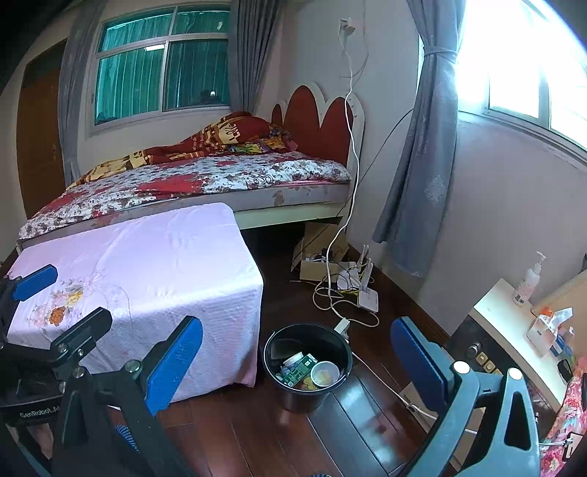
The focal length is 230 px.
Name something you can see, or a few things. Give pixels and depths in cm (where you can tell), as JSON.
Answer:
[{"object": "cardboard box", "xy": [315, 264], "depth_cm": 116.3}, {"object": "cup", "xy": [324, 374], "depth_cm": 60.4}, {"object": "pump bottle", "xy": [526, 280]}, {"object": "white side table", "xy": [513, 330]}]

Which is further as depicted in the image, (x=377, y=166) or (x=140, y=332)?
(x=377, y=166)

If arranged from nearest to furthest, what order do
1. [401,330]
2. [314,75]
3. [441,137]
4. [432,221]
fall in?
[401,330]
[441,137]
[432,221]
[314,75]

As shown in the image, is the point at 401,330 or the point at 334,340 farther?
the point at 334,340

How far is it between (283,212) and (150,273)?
2.505ft

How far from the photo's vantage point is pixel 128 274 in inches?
18.80

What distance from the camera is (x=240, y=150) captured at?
1579mm

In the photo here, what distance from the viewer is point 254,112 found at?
6.614ft

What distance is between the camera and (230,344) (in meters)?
0.54

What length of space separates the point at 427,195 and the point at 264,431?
3.125 ft

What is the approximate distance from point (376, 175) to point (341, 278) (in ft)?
1.91

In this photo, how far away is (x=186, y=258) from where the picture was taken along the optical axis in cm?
55.7

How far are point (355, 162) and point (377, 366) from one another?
1036 mm

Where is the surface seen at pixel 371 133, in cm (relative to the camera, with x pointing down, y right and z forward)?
(-64.1, 40.6, 104.2)

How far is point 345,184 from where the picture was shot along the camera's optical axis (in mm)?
1204

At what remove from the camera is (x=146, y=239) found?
2.056 feet

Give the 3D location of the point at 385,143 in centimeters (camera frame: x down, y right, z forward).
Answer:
(-55.0, 45.2, 97.4)

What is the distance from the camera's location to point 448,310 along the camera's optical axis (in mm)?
807
